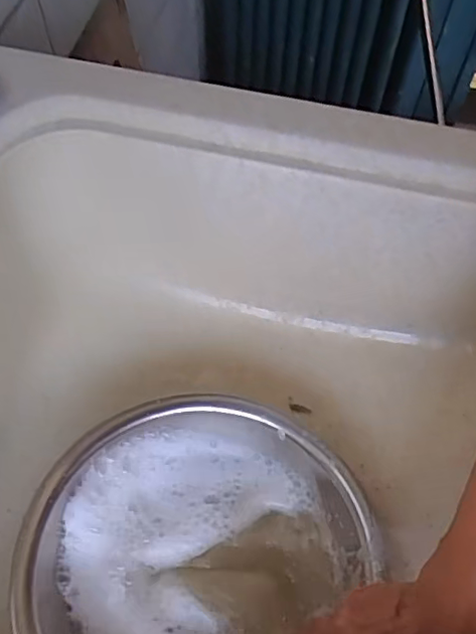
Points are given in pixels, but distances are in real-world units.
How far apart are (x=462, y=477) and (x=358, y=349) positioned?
0.462ft

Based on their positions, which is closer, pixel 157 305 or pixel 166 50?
pixel 157 305

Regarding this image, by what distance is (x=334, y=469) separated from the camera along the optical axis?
0.467m

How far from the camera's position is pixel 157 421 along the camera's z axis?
48.2cm

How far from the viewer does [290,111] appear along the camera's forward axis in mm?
458

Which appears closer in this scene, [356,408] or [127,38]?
[356,408]

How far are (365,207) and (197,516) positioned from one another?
0.905 feet

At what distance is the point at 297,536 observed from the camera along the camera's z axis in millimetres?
479

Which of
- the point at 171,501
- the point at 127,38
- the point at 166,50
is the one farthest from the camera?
the point at 166,50

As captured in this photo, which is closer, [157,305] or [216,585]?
[216,585]

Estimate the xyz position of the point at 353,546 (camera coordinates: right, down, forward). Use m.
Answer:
(0.088, 0.175, 0.447)

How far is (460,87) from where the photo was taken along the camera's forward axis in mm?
1320

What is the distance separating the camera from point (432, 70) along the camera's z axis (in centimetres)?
128.3

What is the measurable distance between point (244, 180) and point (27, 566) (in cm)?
32.1

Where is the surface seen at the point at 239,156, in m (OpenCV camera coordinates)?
(0.001, -0.117, 0.447)

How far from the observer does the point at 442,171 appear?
0.437 m

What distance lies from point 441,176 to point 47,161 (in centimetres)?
28.9

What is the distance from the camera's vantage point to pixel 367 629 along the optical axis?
14.77 inches

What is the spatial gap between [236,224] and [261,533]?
10.01 inches

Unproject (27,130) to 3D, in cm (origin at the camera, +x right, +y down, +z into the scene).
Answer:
(-15.8, -13.9, 45.3)

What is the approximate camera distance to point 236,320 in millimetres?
563

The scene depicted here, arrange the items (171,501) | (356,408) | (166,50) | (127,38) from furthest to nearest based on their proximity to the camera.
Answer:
(166,50), (127,38), (356,408), (171,501)

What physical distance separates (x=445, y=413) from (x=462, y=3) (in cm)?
96.4
